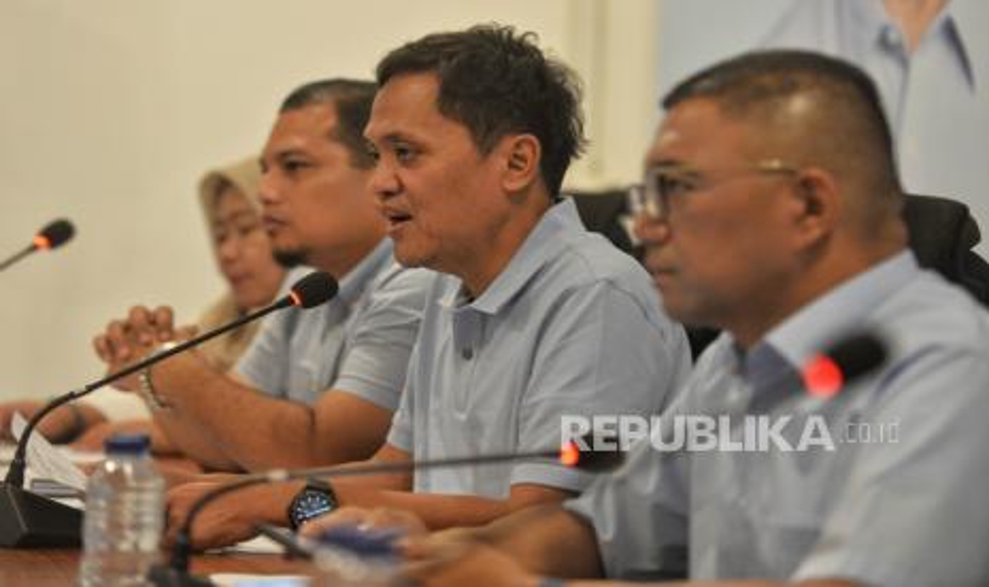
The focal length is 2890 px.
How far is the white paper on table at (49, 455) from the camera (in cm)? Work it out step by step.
Opposite edges: (10, 422), (86, 489)
Real span ~ 14.1 cm
Span in the image = sqrt((86 - 10)**2 + (489 - 422)**2) = 101 px
Distance from the camera = focal length * real span / span in the image = 2890 * 14.1 / 101 = 403.5 cm
